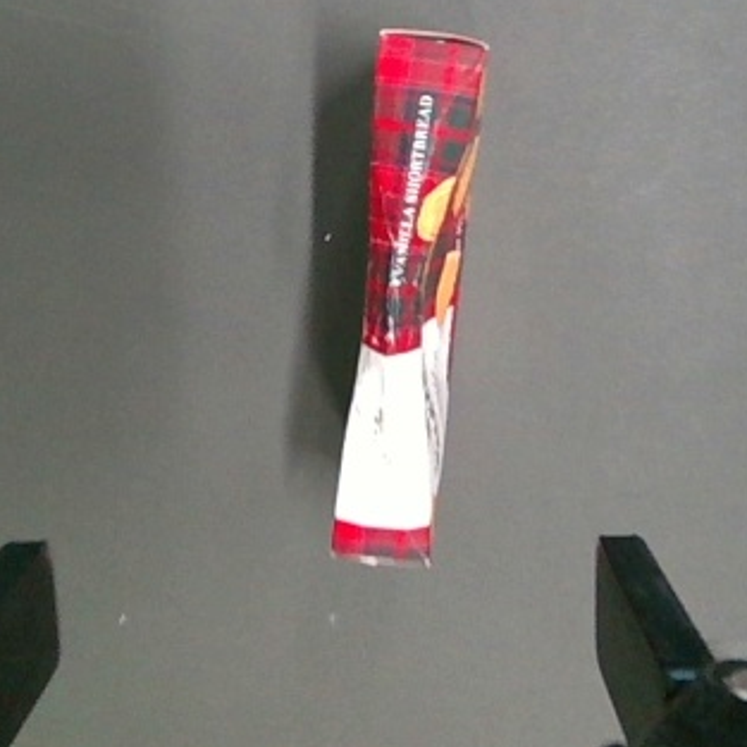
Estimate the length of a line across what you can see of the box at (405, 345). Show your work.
Actual span ~ 21.2 cm
Endpoints: (385, 563), (434, 33)
Apparent span = sqrt((434 - 385)**2 + (563 - 33)**2) = 532 px
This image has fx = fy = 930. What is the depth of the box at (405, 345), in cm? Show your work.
Distance = focal length * actual span / apparent span = 930 * 21.2 / 532 = 37.1 cm
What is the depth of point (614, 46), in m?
0.44
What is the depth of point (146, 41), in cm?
45.3
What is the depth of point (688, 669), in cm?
11.2
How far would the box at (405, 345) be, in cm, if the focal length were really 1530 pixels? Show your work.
Distance = focal length * actual span / apparent span = 1530 * 21.2 / 532 = 61.0 cm
